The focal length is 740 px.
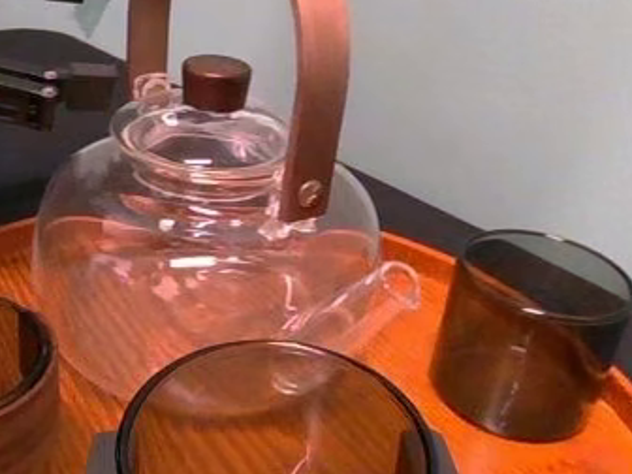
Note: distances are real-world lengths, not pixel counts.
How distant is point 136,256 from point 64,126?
0.323 meters

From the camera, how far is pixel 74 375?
29.3cm

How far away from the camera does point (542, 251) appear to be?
0.317m

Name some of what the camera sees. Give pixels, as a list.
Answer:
- glass [273,458]

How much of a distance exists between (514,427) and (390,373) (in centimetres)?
5.6

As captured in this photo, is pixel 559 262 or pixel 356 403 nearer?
pixel 356 403

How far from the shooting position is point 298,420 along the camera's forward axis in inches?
7.59

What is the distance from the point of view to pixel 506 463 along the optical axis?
0.932 feet

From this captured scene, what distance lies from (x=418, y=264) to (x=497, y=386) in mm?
117

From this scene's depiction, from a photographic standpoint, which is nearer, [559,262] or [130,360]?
[130,360]

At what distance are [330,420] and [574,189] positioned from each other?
0.294 m

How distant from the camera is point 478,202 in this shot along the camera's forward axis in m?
0.483

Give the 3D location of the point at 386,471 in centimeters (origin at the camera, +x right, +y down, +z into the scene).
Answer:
(1.7, 5.7, 18.1)

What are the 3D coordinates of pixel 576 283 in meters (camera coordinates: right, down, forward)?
(0.103, 0.018, 0.308)

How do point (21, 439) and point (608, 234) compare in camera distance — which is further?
point (608, 234)

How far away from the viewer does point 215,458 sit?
0.190m

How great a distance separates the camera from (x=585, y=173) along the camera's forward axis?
430mm

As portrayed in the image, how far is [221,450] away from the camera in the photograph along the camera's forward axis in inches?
7.49
